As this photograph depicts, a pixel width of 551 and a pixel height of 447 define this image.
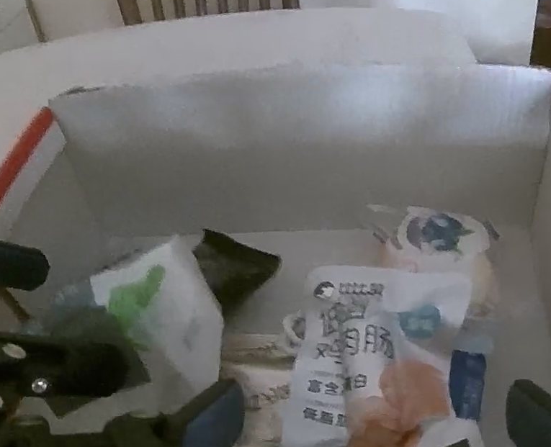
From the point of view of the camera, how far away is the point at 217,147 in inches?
11.30

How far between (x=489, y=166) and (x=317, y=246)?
10.8cm

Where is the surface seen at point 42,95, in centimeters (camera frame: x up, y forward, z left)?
(14.0, 53.5, 25.8)

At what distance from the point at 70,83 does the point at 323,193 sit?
0.37 m

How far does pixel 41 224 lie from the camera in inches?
10.62

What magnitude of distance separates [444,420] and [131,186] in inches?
8.82

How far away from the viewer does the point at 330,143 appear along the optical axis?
10.84 inches

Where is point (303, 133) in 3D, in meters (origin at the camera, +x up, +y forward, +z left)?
(0.046, 0.274, -0.014)

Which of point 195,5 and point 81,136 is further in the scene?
point 195,5

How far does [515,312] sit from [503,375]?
1.54 inches

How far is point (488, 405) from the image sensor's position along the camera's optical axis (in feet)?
0.73

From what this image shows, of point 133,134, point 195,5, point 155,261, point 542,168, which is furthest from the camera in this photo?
point 195,5

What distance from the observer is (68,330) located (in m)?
0.17

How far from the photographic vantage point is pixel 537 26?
6.849ft

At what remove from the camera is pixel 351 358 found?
0.19 m

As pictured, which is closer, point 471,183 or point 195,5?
point 471,183

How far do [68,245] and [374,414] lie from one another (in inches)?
8.23

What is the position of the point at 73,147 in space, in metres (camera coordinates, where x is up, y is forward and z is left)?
(0.045, 0.296, 0.120)

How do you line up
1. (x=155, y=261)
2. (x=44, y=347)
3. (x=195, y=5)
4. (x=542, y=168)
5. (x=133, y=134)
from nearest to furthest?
(x=44, y=347) → (x=155, y=261) → (x=542, y=168) → (x=133, y=134) → (x=195, y=5)

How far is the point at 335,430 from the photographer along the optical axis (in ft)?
0.57

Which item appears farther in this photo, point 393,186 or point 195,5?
point 195,5

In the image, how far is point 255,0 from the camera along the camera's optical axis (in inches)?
46.66

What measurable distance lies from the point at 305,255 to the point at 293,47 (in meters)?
0.27
